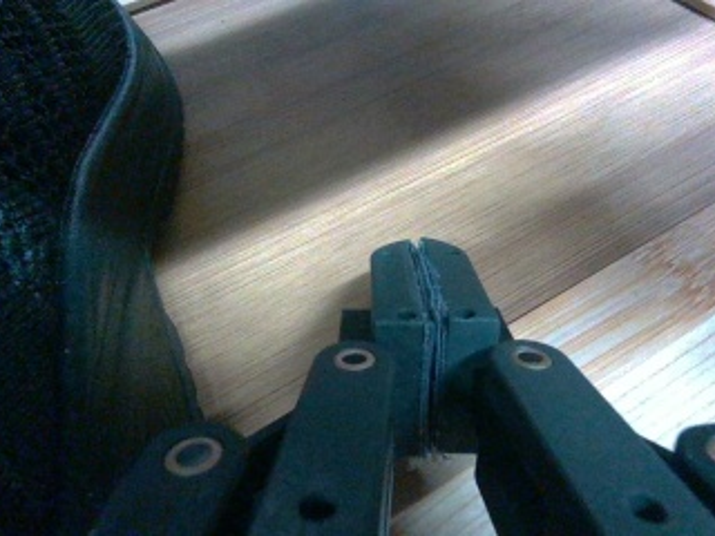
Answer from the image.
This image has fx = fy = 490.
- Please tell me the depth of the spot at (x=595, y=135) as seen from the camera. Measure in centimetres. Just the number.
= 13.8
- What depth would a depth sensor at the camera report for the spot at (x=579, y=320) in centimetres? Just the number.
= 10.8
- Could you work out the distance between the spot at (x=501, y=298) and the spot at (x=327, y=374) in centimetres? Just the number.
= 6.3
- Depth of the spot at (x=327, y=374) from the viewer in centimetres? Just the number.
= 6.6
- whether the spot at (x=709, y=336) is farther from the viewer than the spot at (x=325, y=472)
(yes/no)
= Yes.
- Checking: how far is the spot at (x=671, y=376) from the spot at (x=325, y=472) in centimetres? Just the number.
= 8.6
